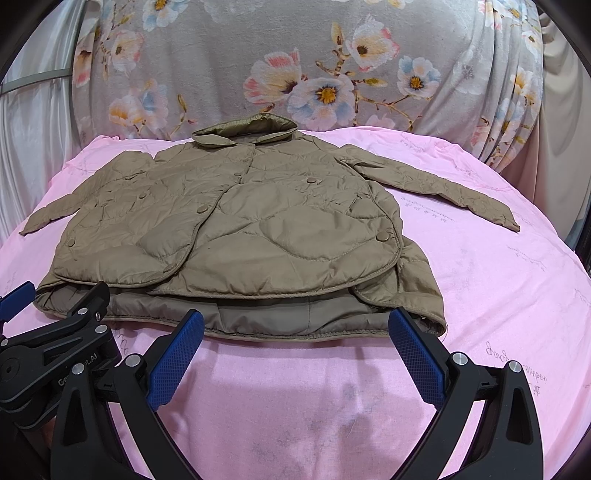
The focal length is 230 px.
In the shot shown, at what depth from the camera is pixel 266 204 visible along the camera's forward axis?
0.25m

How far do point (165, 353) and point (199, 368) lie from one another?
0.239ft

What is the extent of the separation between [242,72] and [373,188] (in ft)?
1.81

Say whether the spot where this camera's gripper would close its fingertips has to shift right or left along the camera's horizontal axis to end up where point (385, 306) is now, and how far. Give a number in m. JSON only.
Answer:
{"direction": "right", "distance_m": 0.062}

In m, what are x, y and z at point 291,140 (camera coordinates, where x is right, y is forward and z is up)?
(-0.013, 0.527, 0.265)

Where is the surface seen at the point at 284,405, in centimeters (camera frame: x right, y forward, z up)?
(-0.8, 11.8, -9.8)

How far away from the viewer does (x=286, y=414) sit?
0.11m

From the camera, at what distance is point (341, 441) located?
0.321ft

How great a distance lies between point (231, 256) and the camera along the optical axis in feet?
0.57

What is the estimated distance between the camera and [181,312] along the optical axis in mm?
147

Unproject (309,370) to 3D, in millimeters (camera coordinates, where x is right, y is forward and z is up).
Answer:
(8, 138, -82)

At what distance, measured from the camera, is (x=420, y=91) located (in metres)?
0.55

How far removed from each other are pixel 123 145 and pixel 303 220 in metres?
0.73

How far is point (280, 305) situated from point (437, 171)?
0.61 metres

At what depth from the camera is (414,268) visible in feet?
0.58

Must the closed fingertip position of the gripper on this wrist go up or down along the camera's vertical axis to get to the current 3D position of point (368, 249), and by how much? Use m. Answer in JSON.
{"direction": "up", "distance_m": 0.035}

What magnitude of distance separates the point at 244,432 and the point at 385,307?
0.418 feet

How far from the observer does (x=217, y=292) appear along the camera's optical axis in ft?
0.50

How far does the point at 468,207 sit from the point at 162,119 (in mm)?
902

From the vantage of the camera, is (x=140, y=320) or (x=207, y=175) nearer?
(x=140, y=320)

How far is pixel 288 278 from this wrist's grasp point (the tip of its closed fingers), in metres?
0.03

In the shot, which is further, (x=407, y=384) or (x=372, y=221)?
(x=372, y=221)

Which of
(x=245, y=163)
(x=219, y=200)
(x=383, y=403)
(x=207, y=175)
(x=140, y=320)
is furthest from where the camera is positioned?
(x=245, y=163)

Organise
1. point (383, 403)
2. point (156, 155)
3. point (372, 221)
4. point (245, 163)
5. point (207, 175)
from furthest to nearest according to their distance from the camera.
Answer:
point (156, 155) → point (245, 163) → point (207, 175) → point (372, 221) → point (383, 403)

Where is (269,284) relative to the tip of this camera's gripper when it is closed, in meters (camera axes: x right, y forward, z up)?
(-0.020, 0.024, 0.011)

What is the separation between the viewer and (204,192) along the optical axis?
29.2 cm

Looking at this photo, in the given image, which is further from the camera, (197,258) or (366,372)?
(197,258)
